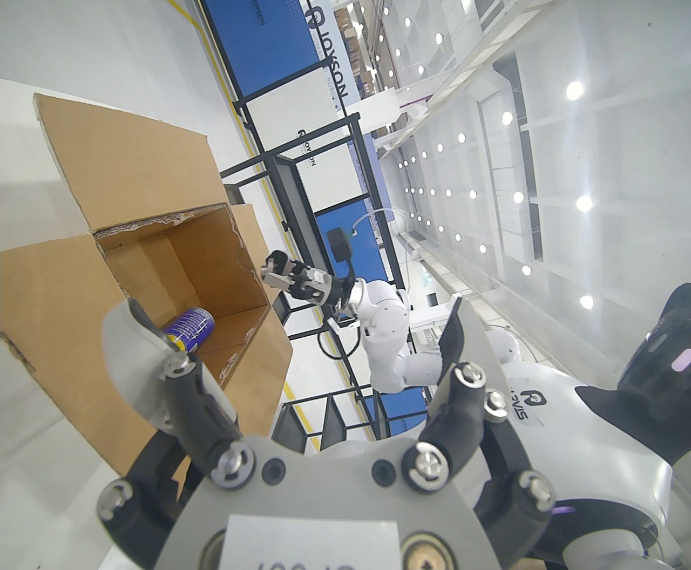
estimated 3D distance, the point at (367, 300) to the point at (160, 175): 376mm.
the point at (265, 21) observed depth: 2481mm.
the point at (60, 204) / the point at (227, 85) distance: 3255mm.
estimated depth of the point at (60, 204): 342mm.
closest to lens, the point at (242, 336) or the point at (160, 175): The point at (160, 175).
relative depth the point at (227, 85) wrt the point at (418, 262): -3530mm.
